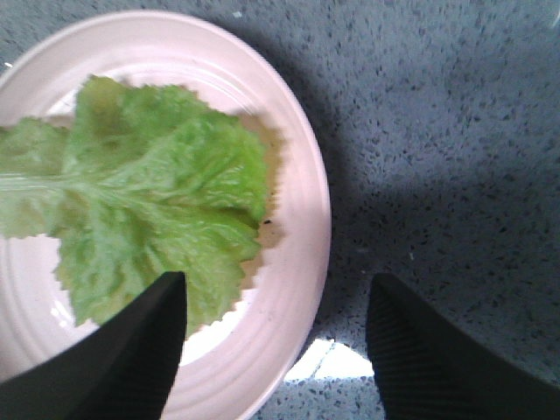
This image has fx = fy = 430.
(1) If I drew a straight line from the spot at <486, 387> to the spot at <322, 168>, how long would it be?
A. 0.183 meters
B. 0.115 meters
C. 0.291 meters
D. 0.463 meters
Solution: B. 0.115 meters
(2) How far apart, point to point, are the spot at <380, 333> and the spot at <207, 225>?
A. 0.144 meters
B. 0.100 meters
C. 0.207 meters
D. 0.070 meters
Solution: B. 0.100 meters
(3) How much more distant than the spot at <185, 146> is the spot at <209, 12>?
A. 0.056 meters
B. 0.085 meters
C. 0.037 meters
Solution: C. 0.037 meters
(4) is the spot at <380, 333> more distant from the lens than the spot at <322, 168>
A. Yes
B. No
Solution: B. No
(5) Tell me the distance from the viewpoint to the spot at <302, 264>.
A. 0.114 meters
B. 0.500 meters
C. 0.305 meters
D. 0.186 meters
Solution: D. 0.186 meters
